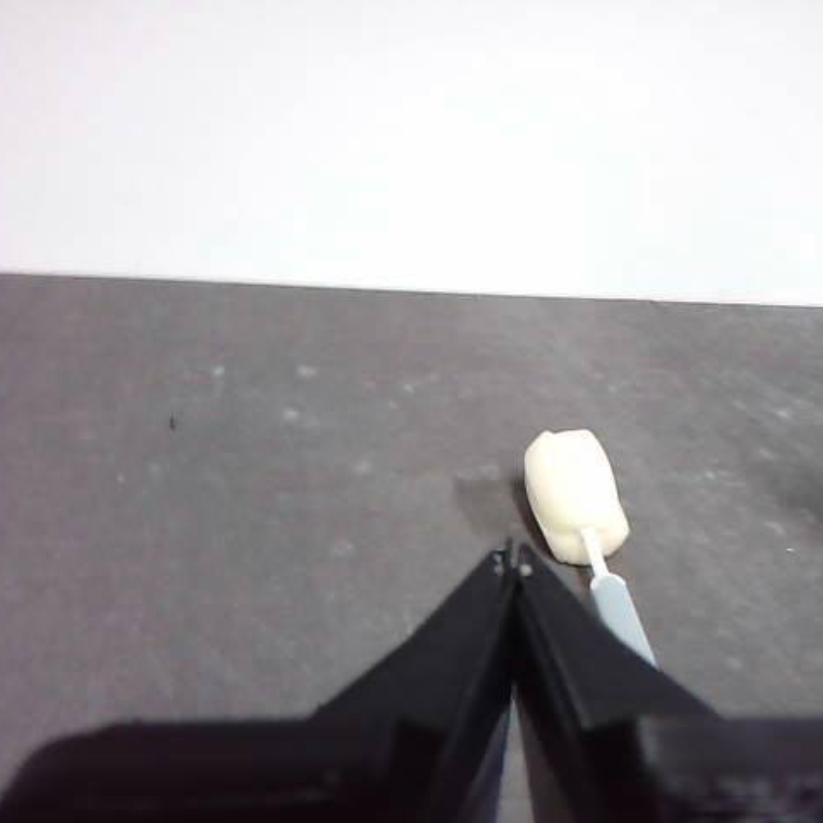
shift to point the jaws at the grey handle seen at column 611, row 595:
right by 5.2 cm, down by 16.0 cm
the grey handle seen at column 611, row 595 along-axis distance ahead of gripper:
23.2 cm
